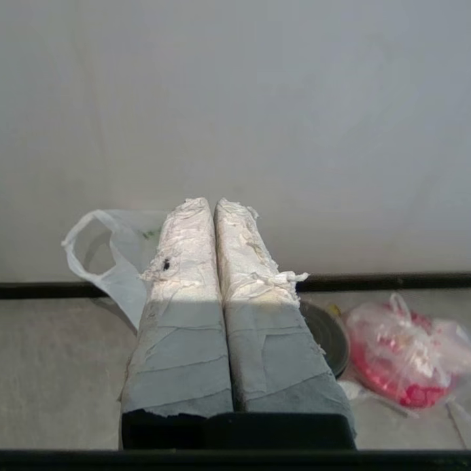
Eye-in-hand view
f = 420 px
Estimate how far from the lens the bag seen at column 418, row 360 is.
It's roughly 695 millimeters from the lens.
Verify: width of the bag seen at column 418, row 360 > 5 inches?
yes
